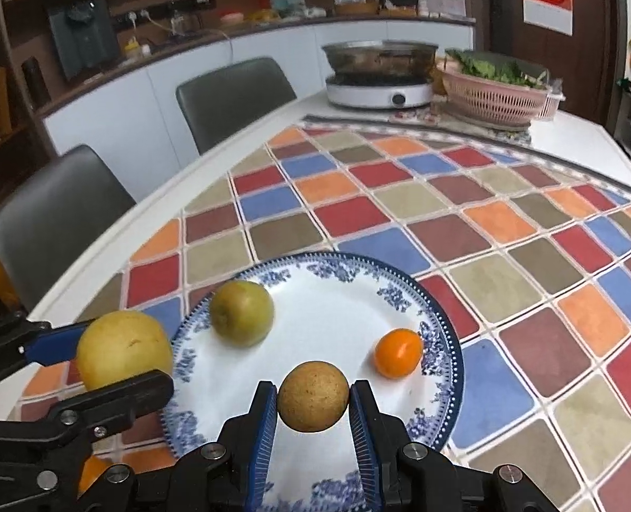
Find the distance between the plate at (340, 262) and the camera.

Looks like 11.1 inches.

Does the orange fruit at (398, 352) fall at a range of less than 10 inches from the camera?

Yep

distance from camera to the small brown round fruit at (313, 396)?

That's 4.1 inches.

